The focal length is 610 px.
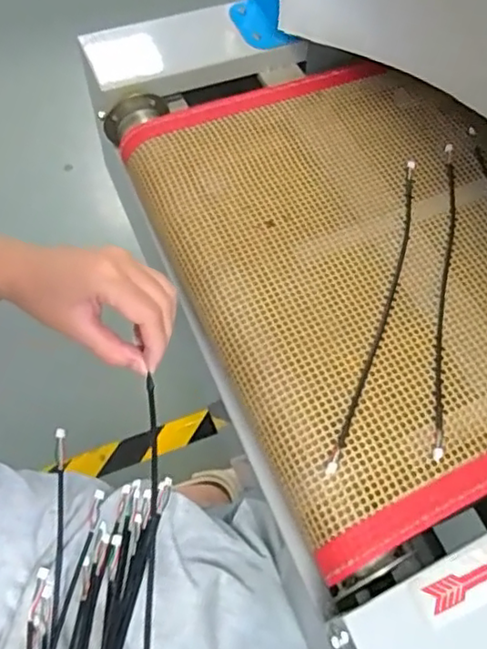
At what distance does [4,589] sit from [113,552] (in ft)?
0.237

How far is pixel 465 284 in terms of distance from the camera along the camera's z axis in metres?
0.472

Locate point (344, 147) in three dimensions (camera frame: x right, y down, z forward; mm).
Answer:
(93, -162, 534)

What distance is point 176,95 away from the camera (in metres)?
0.590

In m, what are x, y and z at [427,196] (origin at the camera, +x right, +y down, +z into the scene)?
(0.160, -0.112, 0.510)

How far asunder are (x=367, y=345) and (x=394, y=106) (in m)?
0.263

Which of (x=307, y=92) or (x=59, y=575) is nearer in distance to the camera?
(x=59, y=575)

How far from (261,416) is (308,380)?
0.132 feet

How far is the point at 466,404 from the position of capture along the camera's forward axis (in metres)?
0.421

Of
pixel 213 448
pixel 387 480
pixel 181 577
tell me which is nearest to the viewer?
pixel 387 480

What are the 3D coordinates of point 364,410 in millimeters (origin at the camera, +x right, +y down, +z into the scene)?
(82, 57, 416)

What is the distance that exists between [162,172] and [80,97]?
1904mm

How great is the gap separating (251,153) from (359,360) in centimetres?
21.8

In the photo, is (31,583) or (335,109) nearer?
(31,583)

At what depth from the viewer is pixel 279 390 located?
0.425m

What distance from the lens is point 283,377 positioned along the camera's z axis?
43.0 cm

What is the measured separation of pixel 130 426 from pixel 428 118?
818 mm

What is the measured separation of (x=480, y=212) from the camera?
50.6 centimetres

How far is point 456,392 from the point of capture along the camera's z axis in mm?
426

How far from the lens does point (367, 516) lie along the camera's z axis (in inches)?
15.17

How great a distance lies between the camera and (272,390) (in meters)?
0.426

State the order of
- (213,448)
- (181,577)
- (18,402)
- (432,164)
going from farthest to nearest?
(18,402), (213,448), (432,164), (181,577)
